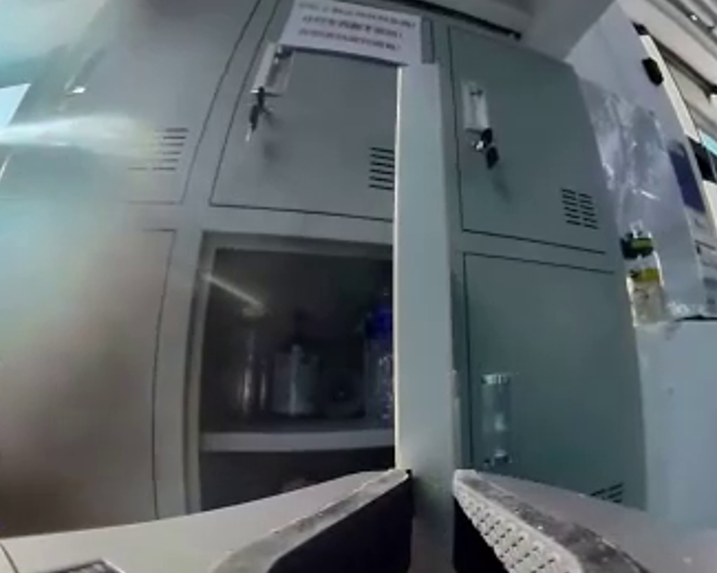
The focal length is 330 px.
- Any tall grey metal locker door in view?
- yes
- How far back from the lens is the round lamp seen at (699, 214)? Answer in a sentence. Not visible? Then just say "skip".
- skip
